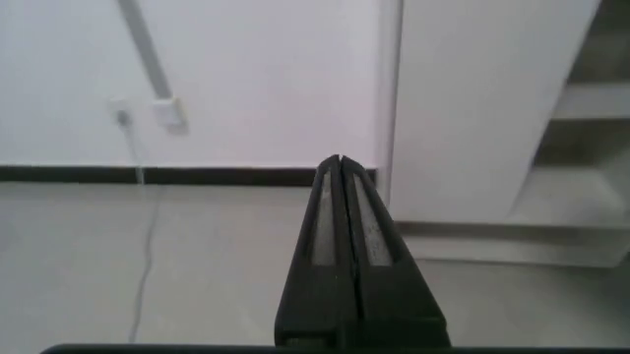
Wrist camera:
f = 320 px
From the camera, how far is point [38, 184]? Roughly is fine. 1.07 m
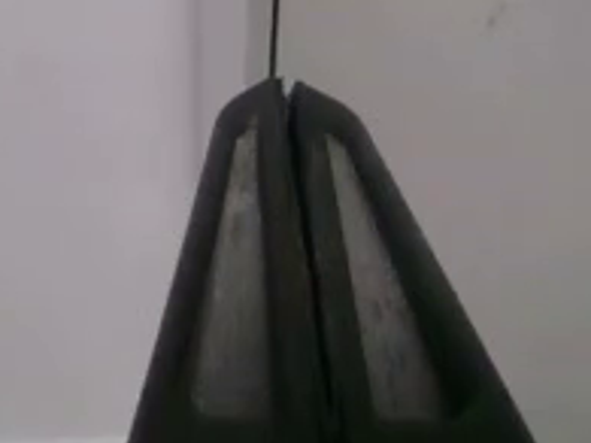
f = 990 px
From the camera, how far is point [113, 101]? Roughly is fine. 0.67 m
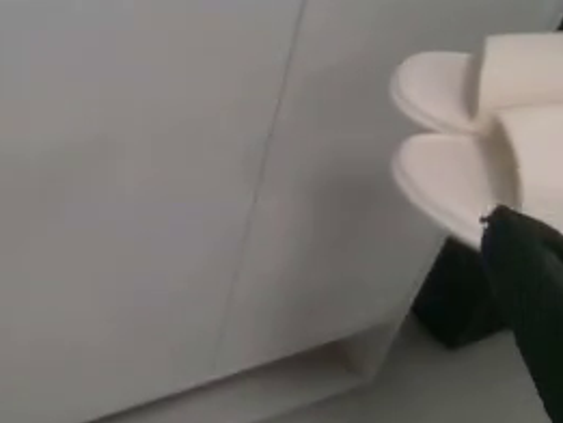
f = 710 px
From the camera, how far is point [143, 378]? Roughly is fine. 0.61 m
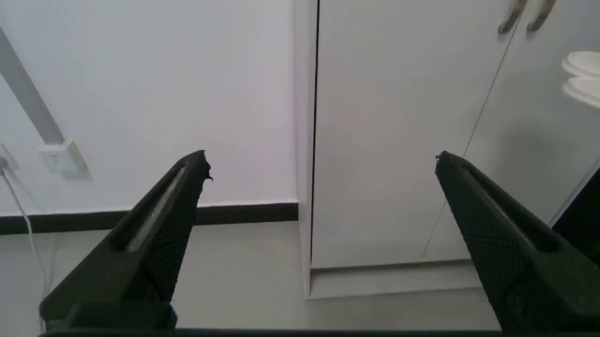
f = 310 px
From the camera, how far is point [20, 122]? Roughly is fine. 0.65 m
